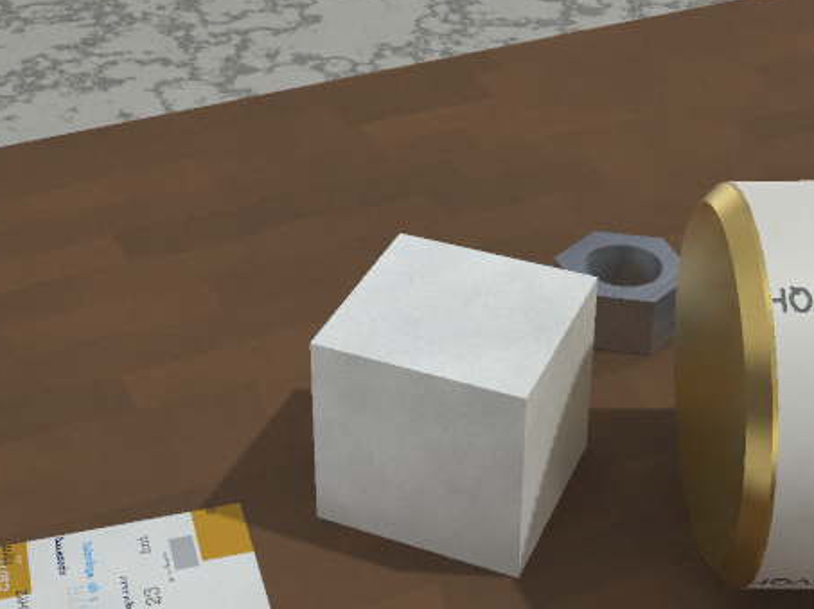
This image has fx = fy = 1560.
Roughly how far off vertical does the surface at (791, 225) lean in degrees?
84
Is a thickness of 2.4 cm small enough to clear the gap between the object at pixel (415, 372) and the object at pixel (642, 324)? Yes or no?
yes
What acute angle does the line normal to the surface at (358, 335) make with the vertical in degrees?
0
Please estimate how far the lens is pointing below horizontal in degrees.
34
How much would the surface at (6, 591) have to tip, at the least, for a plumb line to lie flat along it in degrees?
90
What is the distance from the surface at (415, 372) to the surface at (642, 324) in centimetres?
10.2
